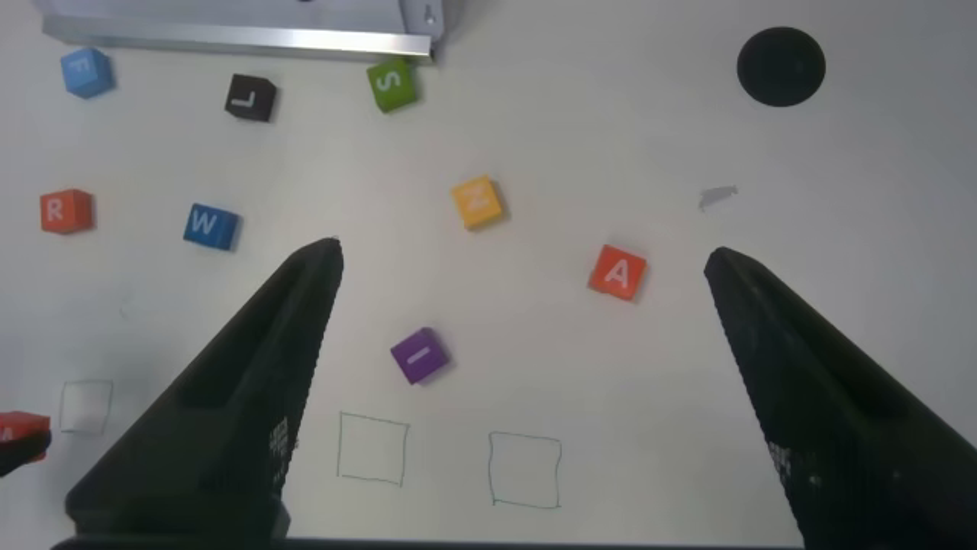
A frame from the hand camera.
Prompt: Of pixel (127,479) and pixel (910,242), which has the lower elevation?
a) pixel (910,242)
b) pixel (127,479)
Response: a

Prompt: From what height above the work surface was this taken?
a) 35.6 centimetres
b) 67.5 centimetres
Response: a

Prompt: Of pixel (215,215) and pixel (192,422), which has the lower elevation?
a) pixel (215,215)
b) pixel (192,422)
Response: a

